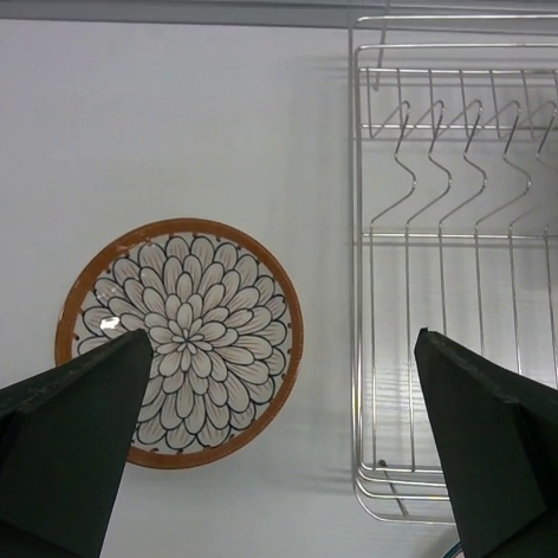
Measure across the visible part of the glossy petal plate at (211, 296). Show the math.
Physical span: about 20.3 cm
Edge pixels: (115, 241), (257, 434)
Apparent span = sqrt((257 - 115)^2 + (434 - 241)^2) = 240 px
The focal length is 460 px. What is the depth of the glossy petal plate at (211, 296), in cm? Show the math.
Distance from the camera = focal length * physical span / apparent span = 460 * 20.3 / 240 = 38.9 cm
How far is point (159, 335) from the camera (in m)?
0.40
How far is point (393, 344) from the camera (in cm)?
40.3
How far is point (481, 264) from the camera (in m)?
0.42
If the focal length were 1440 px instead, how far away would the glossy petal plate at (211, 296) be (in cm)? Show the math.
Distance from the camera = focal length * physical span / apparent span = 1440 * 20.3 / 240 = 121.8 cm
